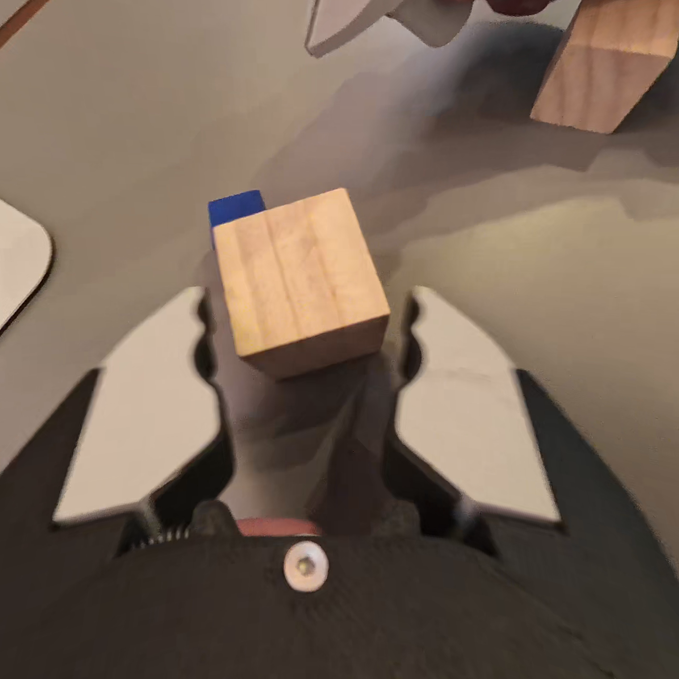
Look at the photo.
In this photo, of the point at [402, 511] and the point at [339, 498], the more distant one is the point at [339, 498].
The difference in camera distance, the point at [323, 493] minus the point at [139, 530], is 3.4 in.
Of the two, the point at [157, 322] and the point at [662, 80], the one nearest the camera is the point at [157, 322].
